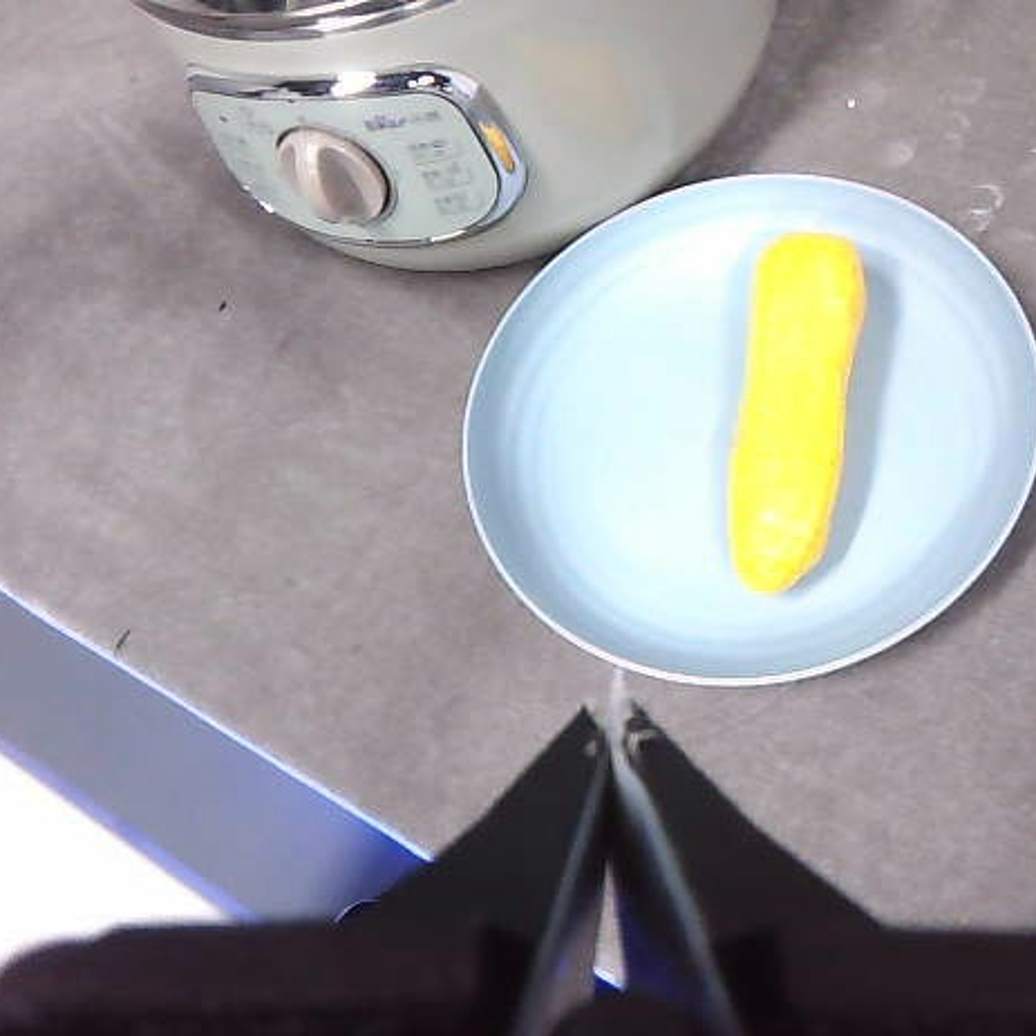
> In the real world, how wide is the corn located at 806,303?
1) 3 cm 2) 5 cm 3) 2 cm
1
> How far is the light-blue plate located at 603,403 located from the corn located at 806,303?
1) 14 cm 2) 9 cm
2
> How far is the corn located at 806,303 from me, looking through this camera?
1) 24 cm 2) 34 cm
2
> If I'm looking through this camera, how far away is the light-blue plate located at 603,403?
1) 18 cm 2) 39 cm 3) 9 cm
2
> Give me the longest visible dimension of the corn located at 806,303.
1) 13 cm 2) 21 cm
1
